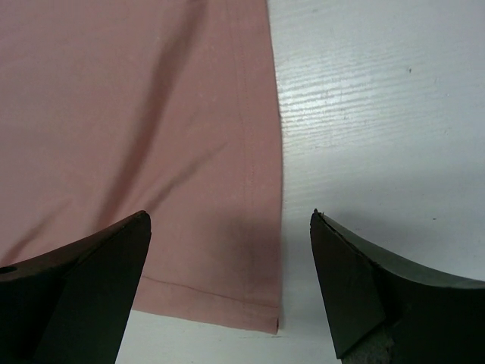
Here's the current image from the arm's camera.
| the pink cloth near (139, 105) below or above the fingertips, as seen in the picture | Above. |
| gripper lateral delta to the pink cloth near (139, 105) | 72 millimeters left. |
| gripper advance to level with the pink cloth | 104 millimeters. |
